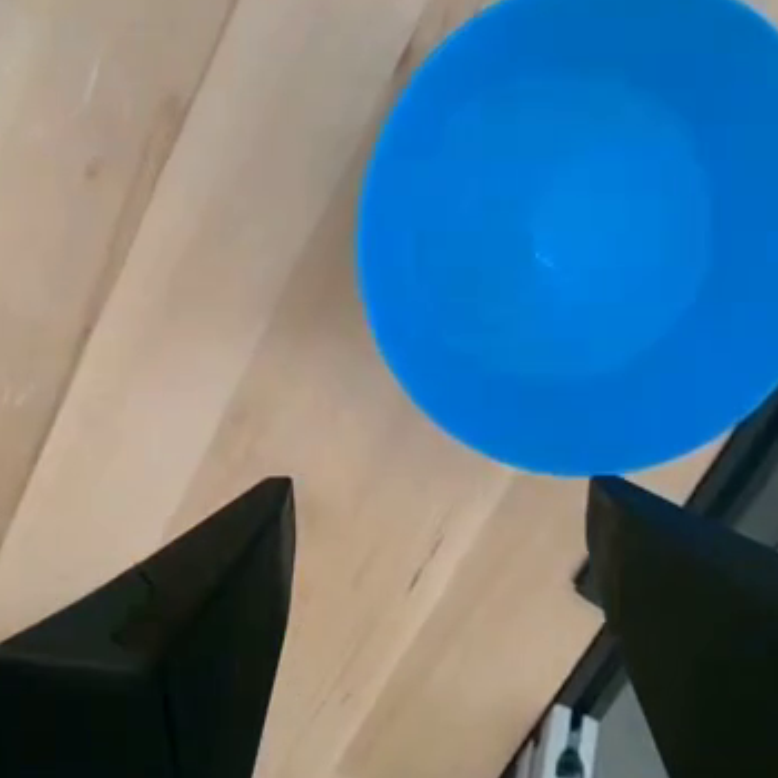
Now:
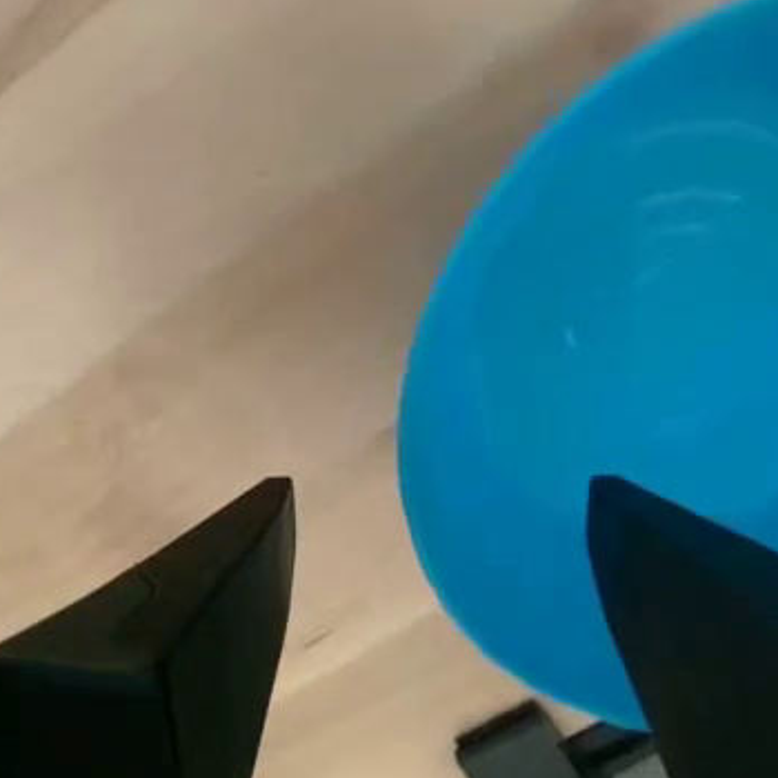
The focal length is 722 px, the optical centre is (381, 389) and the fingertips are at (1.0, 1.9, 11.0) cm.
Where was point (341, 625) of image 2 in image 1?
[447, 528]
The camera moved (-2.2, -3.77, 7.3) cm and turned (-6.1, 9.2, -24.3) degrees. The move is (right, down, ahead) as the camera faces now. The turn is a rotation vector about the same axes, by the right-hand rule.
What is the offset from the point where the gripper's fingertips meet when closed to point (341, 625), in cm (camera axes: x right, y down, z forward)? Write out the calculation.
Match in image 1: (447, 528)
Lens distortion: small
Without the rotation = (447, 528) rotated by (6.1, -9.2, 24.3) degrees = (288, 443)
Shift in y = 443 - 625 = -182 px
Pixels from centre = 443 - 389 = 54 px
Depth = (focal length * move down - pixels from centre * move ahead) / shift = (722 * (-3.77) - 54 * 7.3) / (-182) = (-2721.94 - 394.2) / (-182) = -3116.14 / (-182) = 17.1 cm
Right of the camera = (x - centre x) * depth / focal length = (341 - 381) * 17.1 / 722 = -0.9 cm
Down from the camera = (y - centre y) * depth / focal length = (625 - 389) * 17.1 / 722 = 5.6 cm
From the fingertips = (right, down, depth) - fingertips = (-0.9, 5.6, 17.1) - (1.0, 1.9, 11.0) = (-1.9, 3.7, 6.1) cm
Would the fingertips close on that exact spot? no
